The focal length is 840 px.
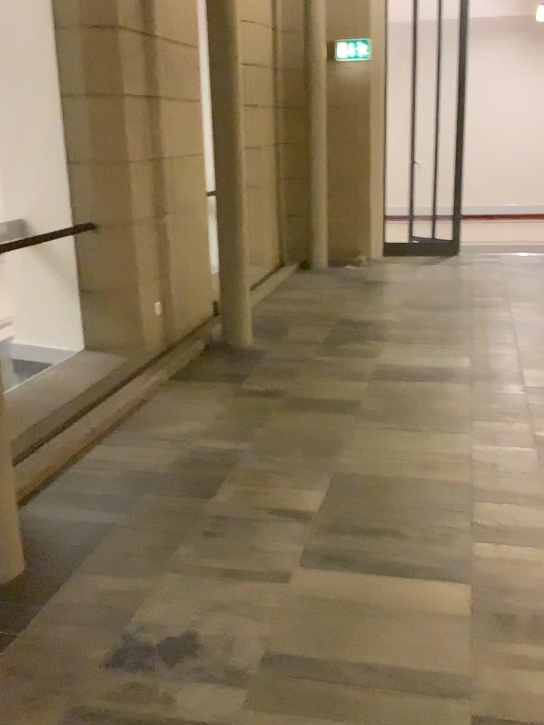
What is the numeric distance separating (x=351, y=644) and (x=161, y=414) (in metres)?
2.25

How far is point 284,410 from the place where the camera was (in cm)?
455

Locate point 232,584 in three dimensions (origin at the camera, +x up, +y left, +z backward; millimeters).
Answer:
(-756, 132, -2874)

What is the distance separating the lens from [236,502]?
3499 mm

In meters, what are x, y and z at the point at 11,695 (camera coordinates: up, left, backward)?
(-0.91, 0.71, -2.32)

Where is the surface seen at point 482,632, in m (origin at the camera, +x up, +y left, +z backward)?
(-0.82, -0.64, -2.56)

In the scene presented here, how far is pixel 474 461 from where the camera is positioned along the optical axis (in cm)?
385

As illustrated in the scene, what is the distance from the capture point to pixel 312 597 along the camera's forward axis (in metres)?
2.79

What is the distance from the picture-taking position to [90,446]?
13.5 feet

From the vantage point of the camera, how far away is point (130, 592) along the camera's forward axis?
2.84 meters

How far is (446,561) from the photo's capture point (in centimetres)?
300

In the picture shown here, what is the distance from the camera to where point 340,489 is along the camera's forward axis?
11.8ft

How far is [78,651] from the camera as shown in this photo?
8.25 ft
